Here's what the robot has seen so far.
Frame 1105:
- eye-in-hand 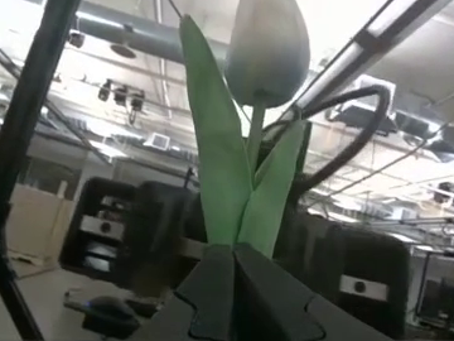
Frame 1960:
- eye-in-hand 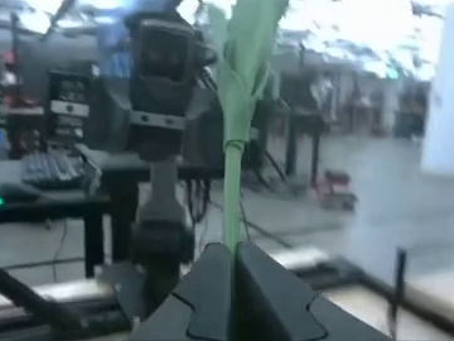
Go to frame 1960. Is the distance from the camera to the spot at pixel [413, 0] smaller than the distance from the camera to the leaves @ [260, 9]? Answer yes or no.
no
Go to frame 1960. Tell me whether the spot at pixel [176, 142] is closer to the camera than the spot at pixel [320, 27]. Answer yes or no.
yes
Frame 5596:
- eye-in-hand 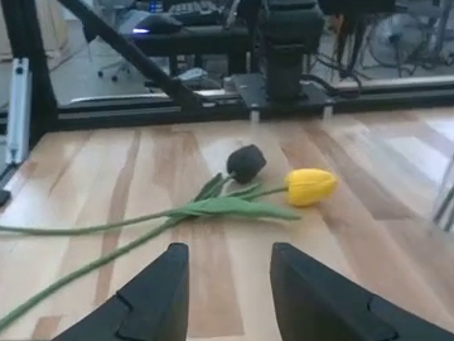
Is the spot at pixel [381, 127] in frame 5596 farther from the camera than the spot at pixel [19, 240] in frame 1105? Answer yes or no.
no
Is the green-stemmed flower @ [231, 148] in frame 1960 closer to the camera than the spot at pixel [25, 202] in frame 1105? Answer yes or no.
yes
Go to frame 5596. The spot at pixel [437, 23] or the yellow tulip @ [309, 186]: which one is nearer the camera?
the yellow tulip @ [309, 186]
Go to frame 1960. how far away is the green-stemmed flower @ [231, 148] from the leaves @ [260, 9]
5 cm
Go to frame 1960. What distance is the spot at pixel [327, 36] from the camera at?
475 cm
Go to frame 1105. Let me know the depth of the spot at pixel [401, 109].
392 cm
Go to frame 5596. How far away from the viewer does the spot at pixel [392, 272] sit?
30 cm
